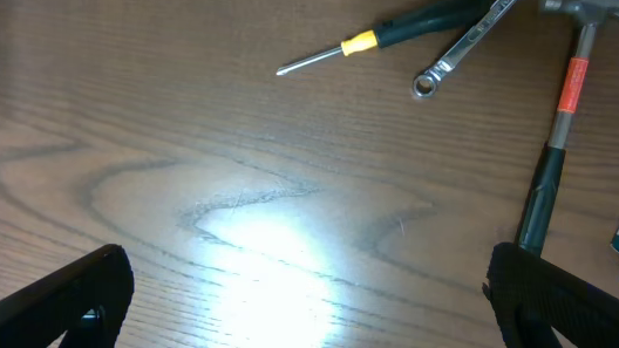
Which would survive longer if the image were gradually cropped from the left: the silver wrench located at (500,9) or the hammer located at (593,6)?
the hammer
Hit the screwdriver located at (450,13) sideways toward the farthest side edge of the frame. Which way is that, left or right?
left
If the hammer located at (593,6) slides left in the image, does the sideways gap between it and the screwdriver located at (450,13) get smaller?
yes
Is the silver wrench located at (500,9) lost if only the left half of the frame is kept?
yes
